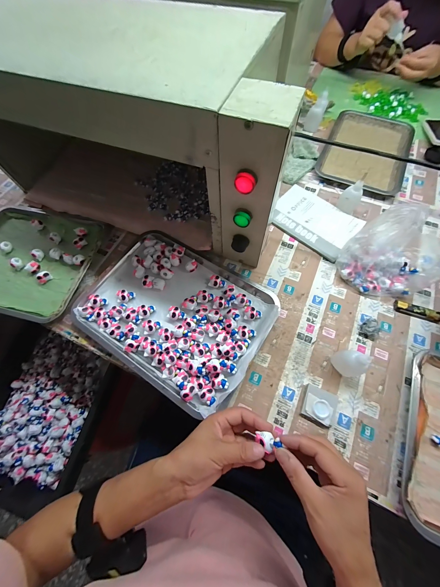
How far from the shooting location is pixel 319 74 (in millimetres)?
759

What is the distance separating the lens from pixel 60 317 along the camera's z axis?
17.53 inches

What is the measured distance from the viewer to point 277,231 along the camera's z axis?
515 millimetres

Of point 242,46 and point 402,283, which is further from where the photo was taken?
point 402,283

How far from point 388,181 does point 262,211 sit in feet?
1.494

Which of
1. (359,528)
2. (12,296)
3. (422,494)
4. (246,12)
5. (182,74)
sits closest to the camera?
(359,528)

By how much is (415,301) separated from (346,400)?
24.7 centimetres

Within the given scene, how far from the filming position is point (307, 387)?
37.6cm

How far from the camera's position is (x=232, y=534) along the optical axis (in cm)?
31.2

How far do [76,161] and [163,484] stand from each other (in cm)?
76.3

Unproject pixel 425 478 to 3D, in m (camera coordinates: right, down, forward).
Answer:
(0.298, 0.269, 0.321)

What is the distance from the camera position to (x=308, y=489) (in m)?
0.235

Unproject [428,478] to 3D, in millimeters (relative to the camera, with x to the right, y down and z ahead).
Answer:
(304, 269, 321)

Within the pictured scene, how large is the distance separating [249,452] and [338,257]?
395 mm

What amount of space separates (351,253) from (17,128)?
0.819 meters

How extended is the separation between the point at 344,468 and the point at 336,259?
14.35 inches

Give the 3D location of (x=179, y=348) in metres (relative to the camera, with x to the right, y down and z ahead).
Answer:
(-0.071, 0.096, 0.389)

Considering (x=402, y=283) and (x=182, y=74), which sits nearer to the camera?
(x=182, y=74)

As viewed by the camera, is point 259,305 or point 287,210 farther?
point 287,210

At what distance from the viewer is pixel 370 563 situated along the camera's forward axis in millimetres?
207

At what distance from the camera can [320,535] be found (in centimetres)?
21.8

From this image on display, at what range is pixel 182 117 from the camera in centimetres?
25.9

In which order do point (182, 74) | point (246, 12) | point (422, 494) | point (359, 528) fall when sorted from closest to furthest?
point (359, 528), point (182, 74), point (422, 494), point (246, 12)
